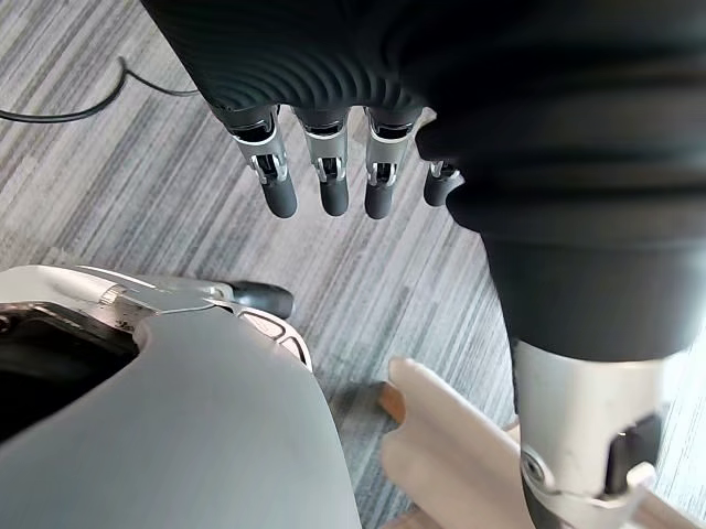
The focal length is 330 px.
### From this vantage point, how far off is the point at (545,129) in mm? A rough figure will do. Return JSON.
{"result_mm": 51}

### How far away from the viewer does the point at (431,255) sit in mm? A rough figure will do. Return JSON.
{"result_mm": 664}

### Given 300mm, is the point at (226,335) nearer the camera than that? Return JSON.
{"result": true}

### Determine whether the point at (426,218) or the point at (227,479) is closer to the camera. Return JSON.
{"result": "point at (227,479)"}

